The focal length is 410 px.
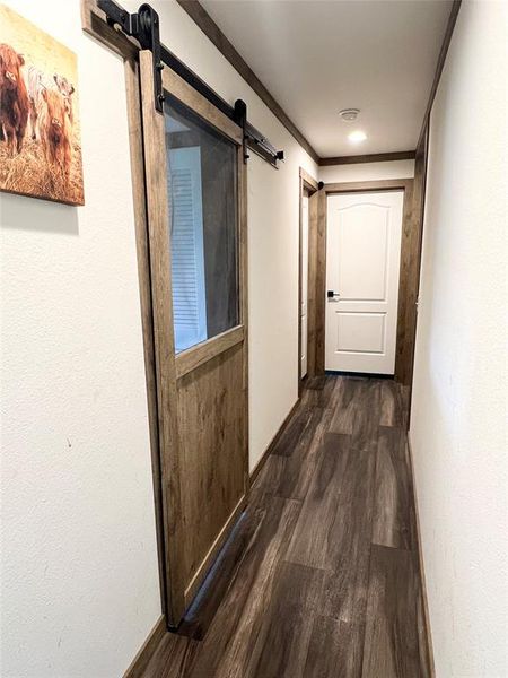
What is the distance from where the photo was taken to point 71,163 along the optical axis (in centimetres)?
99

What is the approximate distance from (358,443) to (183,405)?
1.92m

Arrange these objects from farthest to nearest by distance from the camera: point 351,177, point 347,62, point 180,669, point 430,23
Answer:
point 351,177 → point 347,62 → point 430,23 → point 180,669

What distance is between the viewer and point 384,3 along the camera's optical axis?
161 cm

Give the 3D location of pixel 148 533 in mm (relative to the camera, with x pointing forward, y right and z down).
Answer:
(1429, -366, 676)

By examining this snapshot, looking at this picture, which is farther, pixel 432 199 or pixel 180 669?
pixel 432 199

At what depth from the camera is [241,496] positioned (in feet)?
7.53

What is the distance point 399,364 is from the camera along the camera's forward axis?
179 inches

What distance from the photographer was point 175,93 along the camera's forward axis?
1392mm

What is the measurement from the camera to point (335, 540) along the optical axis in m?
2.07

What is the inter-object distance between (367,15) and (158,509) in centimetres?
210

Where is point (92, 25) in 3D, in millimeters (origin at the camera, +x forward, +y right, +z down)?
(1048, -412, -797)

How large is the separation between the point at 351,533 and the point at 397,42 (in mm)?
2387

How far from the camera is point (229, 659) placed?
1471 millimetres

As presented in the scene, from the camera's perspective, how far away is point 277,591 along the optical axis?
1.76 meters

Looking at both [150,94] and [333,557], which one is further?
[333,557]

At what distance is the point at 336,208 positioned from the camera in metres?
4.52

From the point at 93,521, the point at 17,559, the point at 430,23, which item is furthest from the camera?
the point at 430,23

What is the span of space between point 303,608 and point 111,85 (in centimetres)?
196

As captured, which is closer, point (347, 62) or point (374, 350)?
point (347, 62)

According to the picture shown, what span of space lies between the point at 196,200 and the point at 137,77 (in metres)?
0.54

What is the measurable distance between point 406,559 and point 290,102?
2.71 metres

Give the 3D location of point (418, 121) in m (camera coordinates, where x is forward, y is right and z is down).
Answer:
(3.07, 1.22, -1.62)
